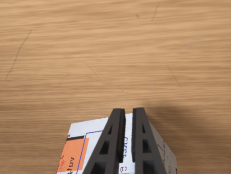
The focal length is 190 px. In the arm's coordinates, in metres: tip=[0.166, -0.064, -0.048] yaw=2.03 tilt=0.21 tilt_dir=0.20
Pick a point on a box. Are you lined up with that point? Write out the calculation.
Box: at (87, 140)
Going straight down, the gripper lands at: (131, 87)
Gap right in the image ≈ -0.036 m
Gap up in the image ≈ -0.043 m
Image right, in the arm's axes = (cos(yaw), sin(yaw)) = (cos(2.03), sin(2.03)) = (-0.443, 0.896)
Image up, in the arm's axes = (-sin(yaw), cos(yaw)) = (-0.896, -0.443)
Move = gap right * image right + gap up * image up = -0.036 * (-0.443, 0.896) + (-0.043) * (-0.896, -0.443) = (0.054, -0.013) m
New position = tip + move = (0.166, -0.064) + (0.054, -0.013) = (0.220, -0.077) m
Distance to move = sqrt(0.054^2 + (-0.013)^2) = 0.056 m
Lined up (within 0.02 m)? 0.056 >= 0.02, so no
